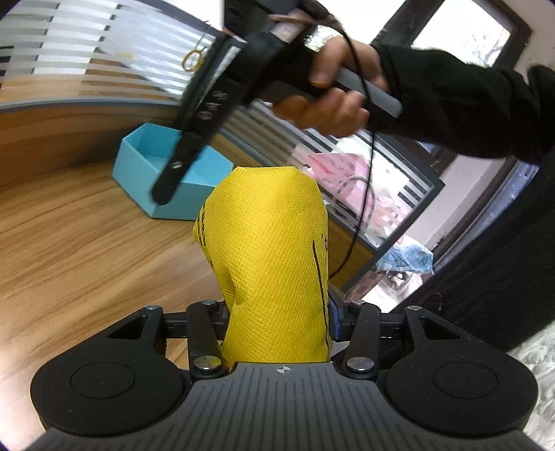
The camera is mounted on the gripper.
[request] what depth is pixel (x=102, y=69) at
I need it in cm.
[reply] Approx. 30.8cm.
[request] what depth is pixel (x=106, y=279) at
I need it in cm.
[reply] Approx. 29.0cm.
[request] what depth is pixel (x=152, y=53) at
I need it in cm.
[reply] Approx. 37.9cm.
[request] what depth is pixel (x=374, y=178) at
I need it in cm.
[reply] Approx. 54.8cm.
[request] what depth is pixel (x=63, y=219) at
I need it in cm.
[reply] Approx. 29.9cm.
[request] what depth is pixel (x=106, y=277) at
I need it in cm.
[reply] Approx. 29.2cm.
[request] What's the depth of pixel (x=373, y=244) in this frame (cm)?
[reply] Approx. 58.5cm.
